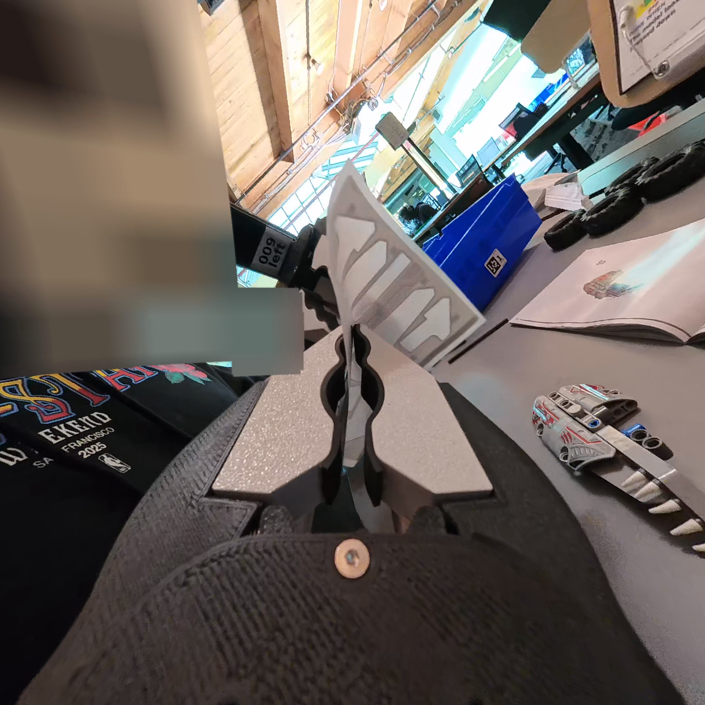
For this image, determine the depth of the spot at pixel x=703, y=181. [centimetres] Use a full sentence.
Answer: Relative to the camera, the spot at pixel x=703, y=181 sits at a depth of 29.6 cm.
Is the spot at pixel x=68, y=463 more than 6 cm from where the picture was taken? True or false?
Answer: True
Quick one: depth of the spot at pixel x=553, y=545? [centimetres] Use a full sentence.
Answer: From the lens, the spot at pixel x=553, y=545 is about 5.5 cm away.
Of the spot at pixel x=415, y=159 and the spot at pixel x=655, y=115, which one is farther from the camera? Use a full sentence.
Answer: Of the spot at pixel x=655, y=115 and the spot at pixel x=415, y=159, the more distant from the viewpoint is the spot at pixel x=415, y=159.
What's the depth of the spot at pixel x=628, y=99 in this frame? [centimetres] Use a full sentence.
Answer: Judging by eye, the spot at pixel x=628, y=99 is 34.0 cm from the camera.
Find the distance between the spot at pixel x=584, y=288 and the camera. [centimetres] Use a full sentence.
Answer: The camera sees the spot at pixel x=584, y=288 at a depth of 30.7 cm.
